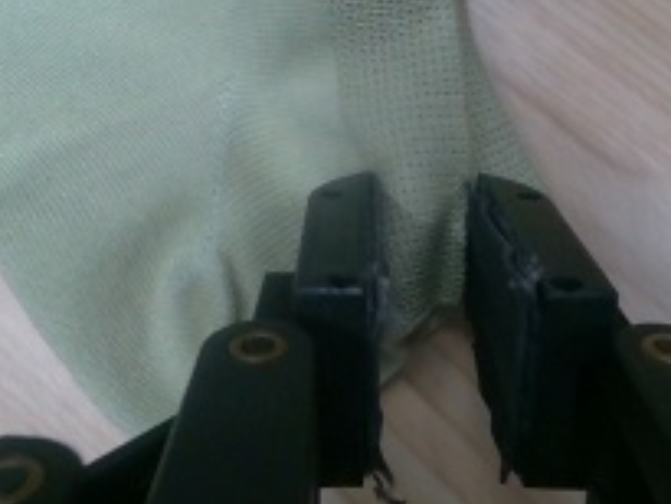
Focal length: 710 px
the surface at (80, 1) or the surface at (574, 260) nearer to camera -> surface at (574, 260)
Measure how far the surface at (328, 332) and the surface at (590, 289) are from each other. Give it in m. -> 0.03
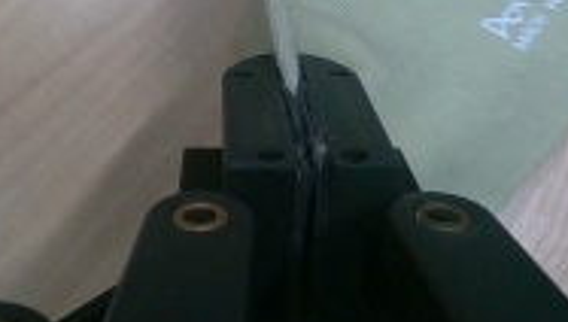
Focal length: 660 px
the surface at (235, 31) or the surface at (326, 244) nearer to camera -> surface at (326, 244)
Measure how far the surface at (326, 244) and the surface at (381, 77) are from each other. Give it in m. -> 0.04
